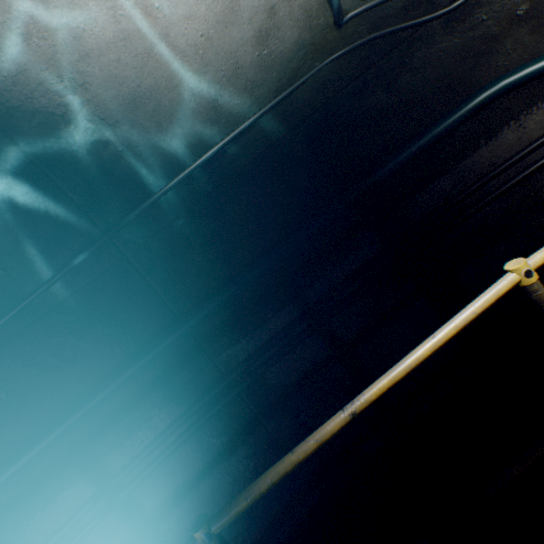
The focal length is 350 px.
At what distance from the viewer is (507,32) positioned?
7.69 ft

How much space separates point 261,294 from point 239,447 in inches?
42.8

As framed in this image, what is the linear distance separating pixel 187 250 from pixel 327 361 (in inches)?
51.2

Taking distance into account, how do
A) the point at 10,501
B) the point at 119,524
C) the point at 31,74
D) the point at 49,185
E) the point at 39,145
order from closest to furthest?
1. the point at 31,74
2. the point at 39,145
3. the point at 49,185
4. the point at 10,501
5. the point at 119,524

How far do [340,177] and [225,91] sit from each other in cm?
100

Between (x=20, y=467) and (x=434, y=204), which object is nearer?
(x=20, y=467)

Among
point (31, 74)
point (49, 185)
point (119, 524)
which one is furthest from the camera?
point (119, 524)

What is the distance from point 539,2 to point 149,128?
2.66 metres

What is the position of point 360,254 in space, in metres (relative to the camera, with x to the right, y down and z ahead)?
(0.64, -0.14, 2.64)

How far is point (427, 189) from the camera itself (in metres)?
2.58

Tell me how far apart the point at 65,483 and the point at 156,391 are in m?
0.73

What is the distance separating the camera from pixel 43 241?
80.3 inches

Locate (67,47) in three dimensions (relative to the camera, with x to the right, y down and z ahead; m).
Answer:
(-1.06, -1.16, 1.65)

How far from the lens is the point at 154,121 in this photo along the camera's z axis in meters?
2.05

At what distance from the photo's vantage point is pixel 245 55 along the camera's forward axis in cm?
209

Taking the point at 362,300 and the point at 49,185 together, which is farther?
the point at 362,300

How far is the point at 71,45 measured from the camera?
1652mm

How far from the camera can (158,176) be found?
2.20 metres

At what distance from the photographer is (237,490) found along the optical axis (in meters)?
2.58

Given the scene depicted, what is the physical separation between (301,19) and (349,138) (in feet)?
2.68

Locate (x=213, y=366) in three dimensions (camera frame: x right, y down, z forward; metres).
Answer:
(-0.43, 0.66, 2.56)

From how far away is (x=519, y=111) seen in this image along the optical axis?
2.48m

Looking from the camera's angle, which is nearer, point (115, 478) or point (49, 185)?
point (49, 185)
